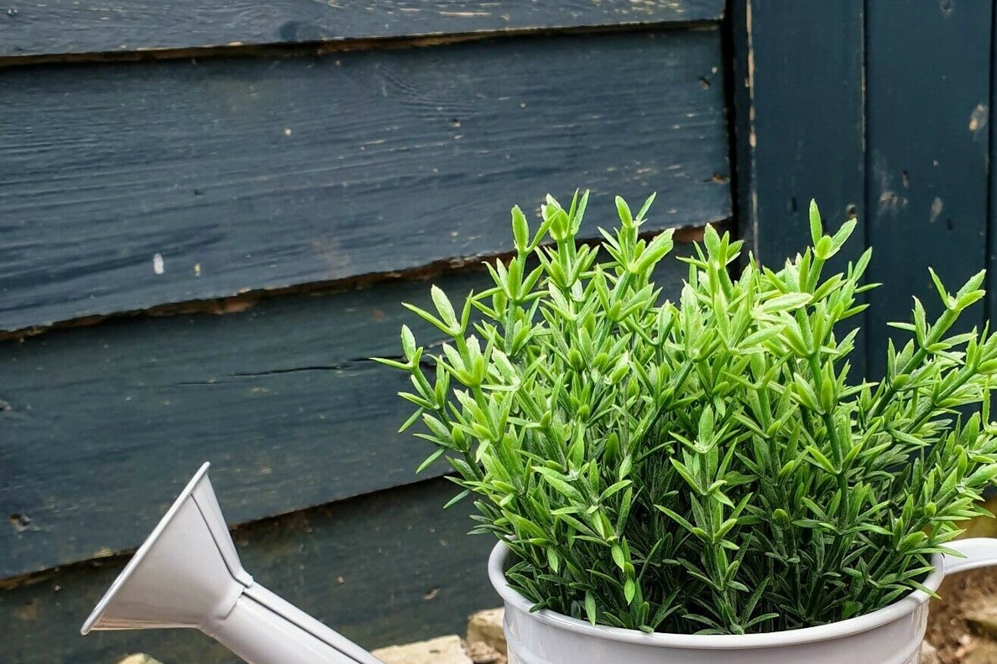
Give an estimate of the overall length of the watering can rim at [714, 640].
A: 215 mm B: 60 mm C: 114 mm D: 405 mm
Answer: C: 114 mm
